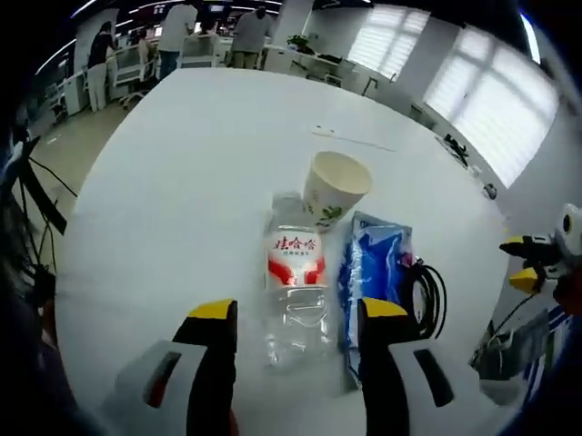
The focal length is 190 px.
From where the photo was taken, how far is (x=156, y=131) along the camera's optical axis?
0.889ft

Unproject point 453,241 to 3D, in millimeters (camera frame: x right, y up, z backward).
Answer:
(371, -59, -345)

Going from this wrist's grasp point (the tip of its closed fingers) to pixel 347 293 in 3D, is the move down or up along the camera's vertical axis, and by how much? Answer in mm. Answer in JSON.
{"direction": "down", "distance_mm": 28}

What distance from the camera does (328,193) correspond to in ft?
0.61

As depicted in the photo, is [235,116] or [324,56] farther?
[324,56]

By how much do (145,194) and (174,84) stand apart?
1.689 feet

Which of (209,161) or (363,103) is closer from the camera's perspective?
(209,161)

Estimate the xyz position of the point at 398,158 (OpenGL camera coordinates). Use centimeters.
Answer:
(29.5, 16.9, -48.7)

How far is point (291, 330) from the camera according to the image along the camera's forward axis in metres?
0.16

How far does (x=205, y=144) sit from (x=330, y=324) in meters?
0.32

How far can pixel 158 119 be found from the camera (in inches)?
11.58

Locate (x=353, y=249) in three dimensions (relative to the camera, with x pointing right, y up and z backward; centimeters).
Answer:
(6.3, -3.7, -20.9)

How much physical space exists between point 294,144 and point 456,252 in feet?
1.41

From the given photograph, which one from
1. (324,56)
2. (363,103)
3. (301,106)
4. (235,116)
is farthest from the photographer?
(324,56)

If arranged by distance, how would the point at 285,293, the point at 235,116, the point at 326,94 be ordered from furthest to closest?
the point at 326,94 > the point at 235,116 > the point at 285,293

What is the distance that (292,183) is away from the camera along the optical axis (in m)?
0.28

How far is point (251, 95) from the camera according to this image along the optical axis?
0.46m

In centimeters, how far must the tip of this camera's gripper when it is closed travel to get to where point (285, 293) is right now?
1.7

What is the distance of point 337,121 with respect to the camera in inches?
19.71

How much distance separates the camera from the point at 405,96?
4.659ft

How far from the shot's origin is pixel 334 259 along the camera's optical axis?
0.742 ft

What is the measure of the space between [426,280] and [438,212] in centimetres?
25.7

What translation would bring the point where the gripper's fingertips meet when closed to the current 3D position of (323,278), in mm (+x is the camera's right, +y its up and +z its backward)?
(24, 0, -26)

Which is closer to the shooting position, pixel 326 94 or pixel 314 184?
pixel 314 184

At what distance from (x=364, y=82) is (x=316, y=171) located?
3.77 metres

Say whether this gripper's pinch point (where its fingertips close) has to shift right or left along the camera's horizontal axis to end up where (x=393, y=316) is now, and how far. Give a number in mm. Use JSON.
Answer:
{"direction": "right", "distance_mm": 48}

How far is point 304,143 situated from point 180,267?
0.31 m
